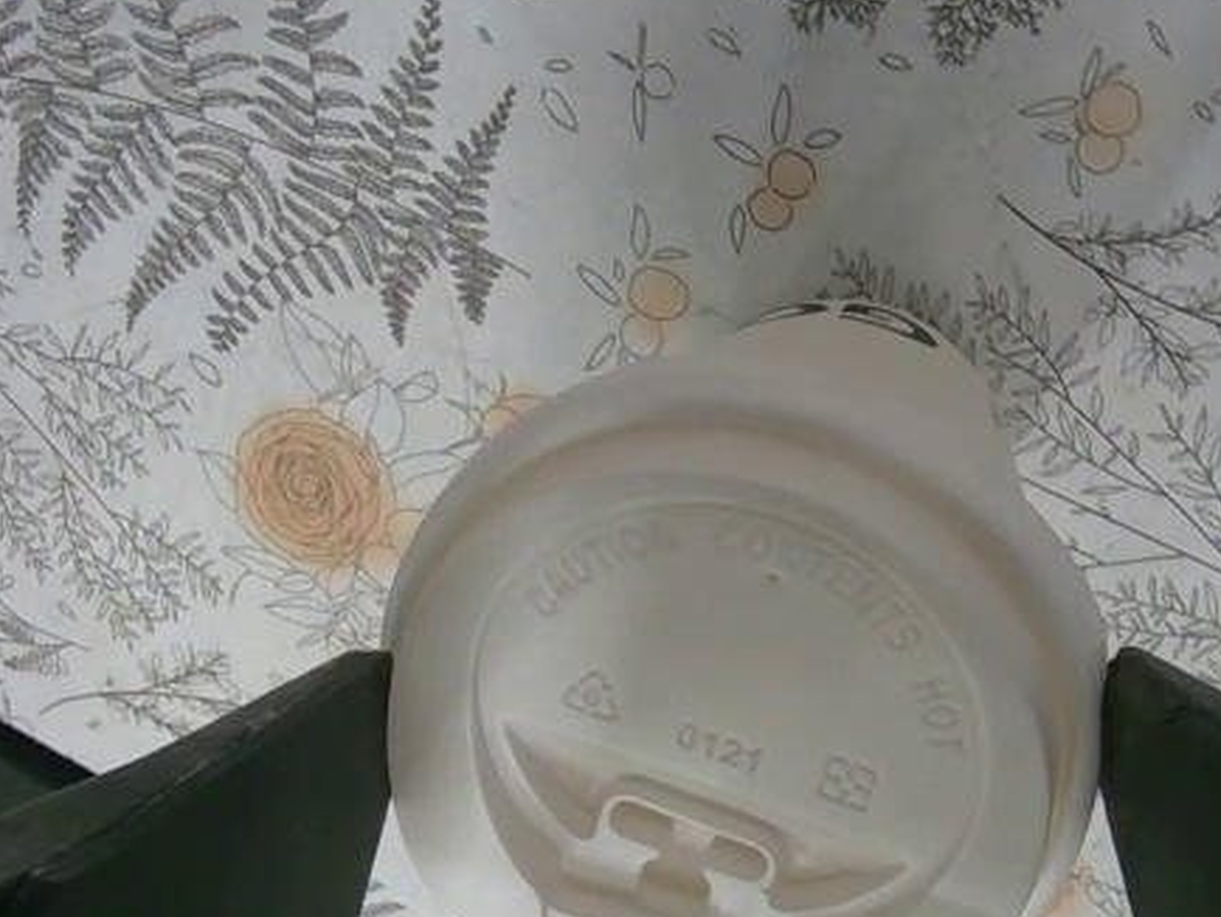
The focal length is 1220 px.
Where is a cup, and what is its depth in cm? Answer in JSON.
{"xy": [749, 620], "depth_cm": 13.0}
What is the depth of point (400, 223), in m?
0.257
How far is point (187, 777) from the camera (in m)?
0.101
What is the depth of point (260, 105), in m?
0.254
